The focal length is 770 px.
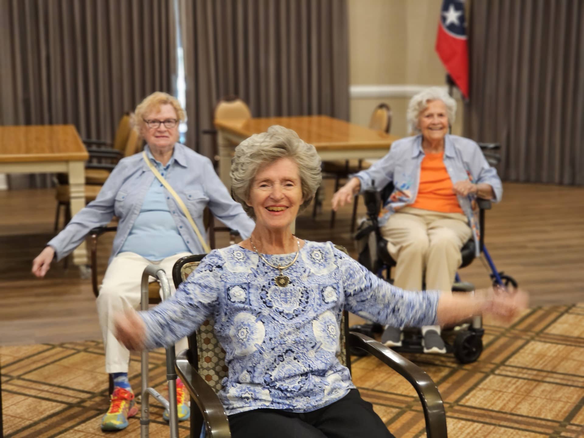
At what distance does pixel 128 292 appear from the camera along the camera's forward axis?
9.09 feet

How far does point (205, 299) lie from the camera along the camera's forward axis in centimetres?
181

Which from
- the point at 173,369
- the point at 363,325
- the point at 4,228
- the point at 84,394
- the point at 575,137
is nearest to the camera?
the point at 173,369

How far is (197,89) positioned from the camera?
27.6 ft

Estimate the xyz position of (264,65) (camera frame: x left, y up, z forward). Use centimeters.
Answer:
(30, 171, 852)

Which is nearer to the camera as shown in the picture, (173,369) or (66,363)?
(173,369)

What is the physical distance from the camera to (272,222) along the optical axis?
6.21ft

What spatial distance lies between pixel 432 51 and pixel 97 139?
3.94m

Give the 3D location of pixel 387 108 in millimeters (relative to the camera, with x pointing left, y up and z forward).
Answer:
(-765, 892, 6160)

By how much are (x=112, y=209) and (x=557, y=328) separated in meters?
2.23

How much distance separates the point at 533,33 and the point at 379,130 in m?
2.78

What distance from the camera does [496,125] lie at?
27.2 feet

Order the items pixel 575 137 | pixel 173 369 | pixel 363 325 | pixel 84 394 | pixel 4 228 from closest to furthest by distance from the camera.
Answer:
pixel 173 369 < pixel 84 394 < pixel 363 325 < pixel 4 228 < pixel 575 137

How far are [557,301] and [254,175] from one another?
2.80m

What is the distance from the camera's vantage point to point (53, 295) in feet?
14.4

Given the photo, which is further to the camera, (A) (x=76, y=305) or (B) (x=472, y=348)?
(A) (x=76, y=305)

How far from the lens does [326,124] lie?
6.40 metres

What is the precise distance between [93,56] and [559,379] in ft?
20.6

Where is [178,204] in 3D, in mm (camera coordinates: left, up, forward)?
(450, 56, 3031)

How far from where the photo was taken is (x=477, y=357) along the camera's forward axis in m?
3.37

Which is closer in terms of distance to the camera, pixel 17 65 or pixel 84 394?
pixel 84 394

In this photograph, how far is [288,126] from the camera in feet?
20.4

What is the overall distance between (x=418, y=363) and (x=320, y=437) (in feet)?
5.58
